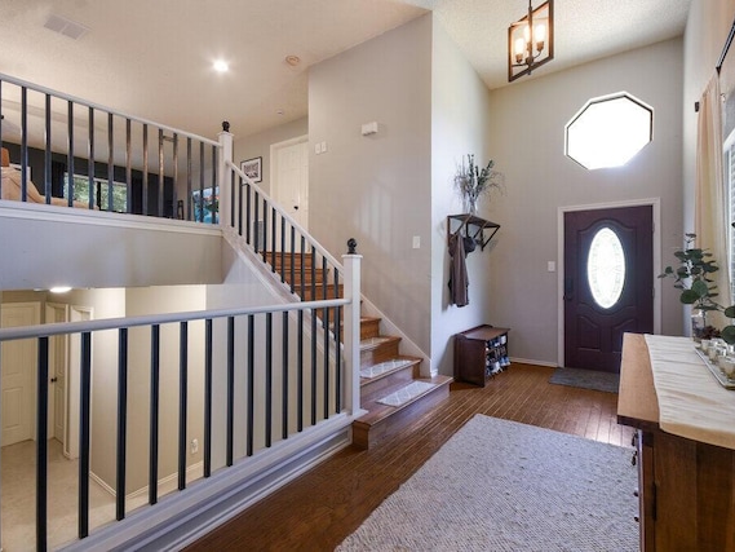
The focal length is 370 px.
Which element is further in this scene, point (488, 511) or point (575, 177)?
point (575, 177)

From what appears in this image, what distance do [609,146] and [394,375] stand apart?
3799 mm

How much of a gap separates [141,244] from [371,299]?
2216 mm

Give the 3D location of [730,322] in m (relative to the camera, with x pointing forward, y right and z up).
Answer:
(2.03, 1.97, -0.25)

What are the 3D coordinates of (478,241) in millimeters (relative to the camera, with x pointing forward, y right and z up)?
(4708, 1402, 440)

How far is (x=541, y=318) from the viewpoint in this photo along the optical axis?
478 centimetres

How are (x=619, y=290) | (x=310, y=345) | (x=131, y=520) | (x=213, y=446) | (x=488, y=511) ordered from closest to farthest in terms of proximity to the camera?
(x=131, y=520)
(x=488, y=511)
(x=310, y=345)
(x=213, y=446)
(x=619, y=290)

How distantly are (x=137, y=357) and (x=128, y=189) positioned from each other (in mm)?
2312

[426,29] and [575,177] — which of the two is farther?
[575,177]

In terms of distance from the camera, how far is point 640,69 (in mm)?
4211

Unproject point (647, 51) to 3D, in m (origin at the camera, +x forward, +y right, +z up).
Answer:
(4.16, 3.11, 2.50)

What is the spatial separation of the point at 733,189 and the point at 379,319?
9.33 feet

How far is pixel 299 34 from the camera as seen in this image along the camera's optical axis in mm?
4002

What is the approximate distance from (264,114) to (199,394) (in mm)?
4331

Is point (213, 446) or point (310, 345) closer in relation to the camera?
point (310, 345)

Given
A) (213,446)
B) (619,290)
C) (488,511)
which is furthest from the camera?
(619,290)

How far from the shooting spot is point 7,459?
16.4 feet

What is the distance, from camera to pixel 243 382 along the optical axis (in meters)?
3.25

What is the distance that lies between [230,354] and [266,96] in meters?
4.63

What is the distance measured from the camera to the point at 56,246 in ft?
8.50

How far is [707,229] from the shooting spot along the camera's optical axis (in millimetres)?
2237

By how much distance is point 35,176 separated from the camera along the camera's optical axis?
279 inches

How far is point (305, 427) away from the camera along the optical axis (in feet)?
7.91
